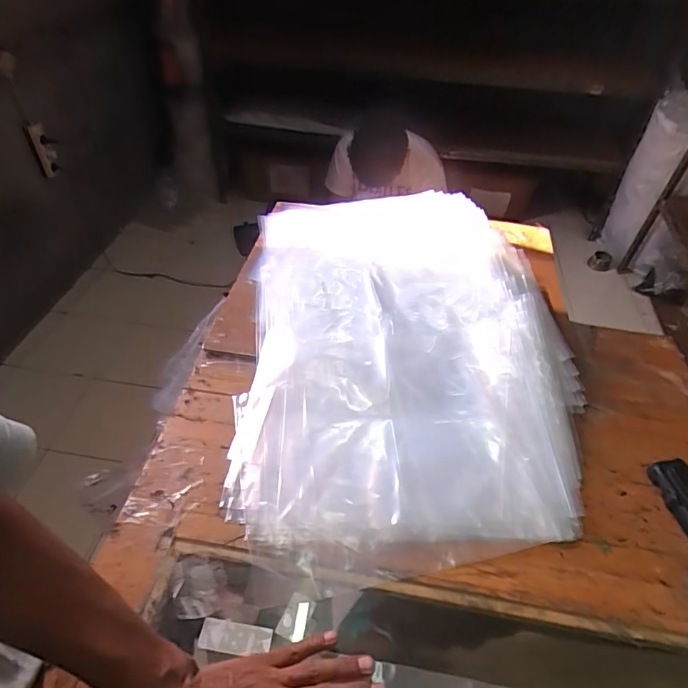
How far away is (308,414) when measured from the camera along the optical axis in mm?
636

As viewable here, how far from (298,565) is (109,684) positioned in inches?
7.88

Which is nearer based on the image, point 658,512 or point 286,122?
point 658,512

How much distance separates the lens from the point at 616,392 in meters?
0.70

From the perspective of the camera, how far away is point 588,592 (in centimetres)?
50.9

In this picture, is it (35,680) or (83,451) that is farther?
(83,451)

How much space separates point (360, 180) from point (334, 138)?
34.0cm

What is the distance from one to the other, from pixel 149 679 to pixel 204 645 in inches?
3.45

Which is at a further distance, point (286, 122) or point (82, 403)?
point (286, 122)

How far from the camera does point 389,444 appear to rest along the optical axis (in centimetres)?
61.5

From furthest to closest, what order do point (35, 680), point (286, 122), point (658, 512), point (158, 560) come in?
point (286, 122) > point (658, 512) > point (158, 560) > point (35, 680)

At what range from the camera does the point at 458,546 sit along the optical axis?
1.747ft

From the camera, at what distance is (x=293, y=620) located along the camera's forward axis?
48.3 cm

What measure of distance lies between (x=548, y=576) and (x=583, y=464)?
159mm

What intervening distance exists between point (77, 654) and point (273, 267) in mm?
604

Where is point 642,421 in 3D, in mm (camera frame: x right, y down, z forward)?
(413, 108, 656)

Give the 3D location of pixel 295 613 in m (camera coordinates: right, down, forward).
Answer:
(-0.050, 0.278, 0.488)

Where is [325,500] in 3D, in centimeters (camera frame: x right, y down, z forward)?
(-2.2, 18.6, 56.4)

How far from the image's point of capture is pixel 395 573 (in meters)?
0.52

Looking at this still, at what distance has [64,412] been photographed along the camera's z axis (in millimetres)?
1489

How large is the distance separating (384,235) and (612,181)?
1801mm

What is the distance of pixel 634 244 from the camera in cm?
205.3

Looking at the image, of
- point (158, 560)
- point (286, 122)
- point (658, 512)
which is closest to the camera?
point (158, 560)
